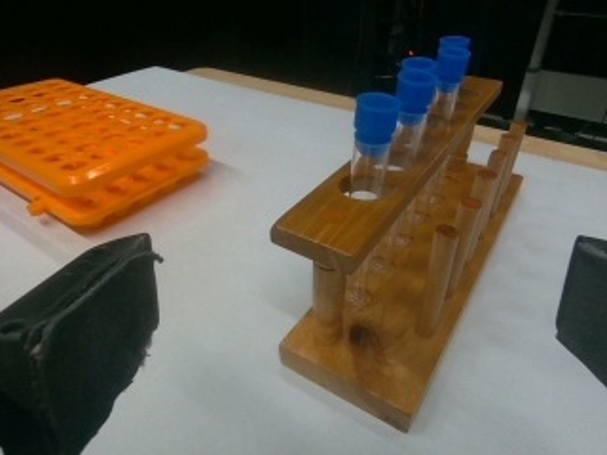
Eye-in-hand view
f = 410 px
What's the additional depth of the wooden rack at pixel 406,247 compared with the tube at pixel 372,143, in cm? Around 10.6 cm
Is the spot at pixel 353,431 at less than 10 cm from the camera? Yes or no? No
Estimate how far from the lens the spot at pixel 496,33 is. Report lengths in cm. Around 155.0 cm
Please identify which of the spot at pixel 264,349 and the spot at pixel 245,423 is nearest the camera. The spot at pixel 245,423
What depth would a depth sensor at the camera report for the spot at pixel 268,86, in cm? Around 64.6 cm
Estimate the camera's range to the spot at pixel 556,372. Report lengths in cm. Around 19.4 cm
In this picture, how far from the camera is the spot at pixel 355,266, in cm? Around 14.2 cm
